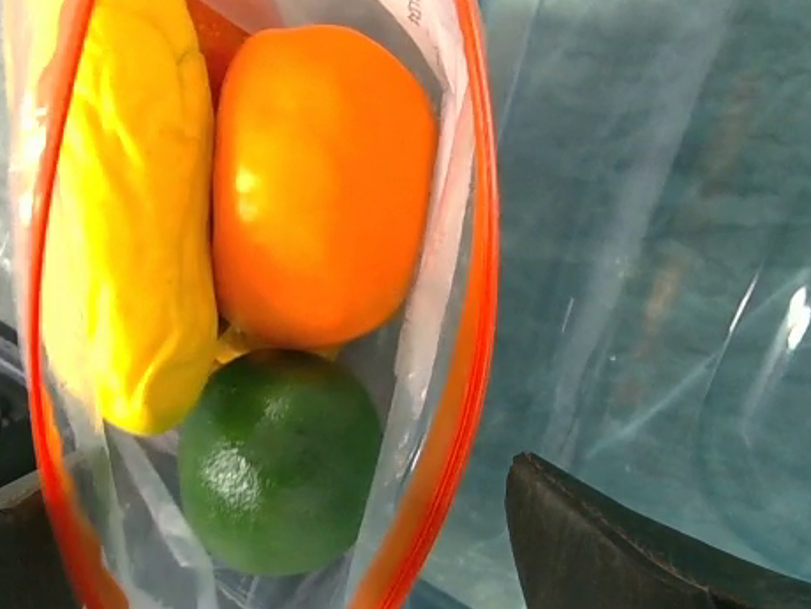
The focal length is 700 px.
fingertip plane to the green fruit - 2.8 cm
fingertip-to-green fruit lateral offset - left 0.8 cm
the food at (127, 263) left/right of gripper - left
the orange round at (327, 131) horizontal offset from tool tip - right 0.5 cm
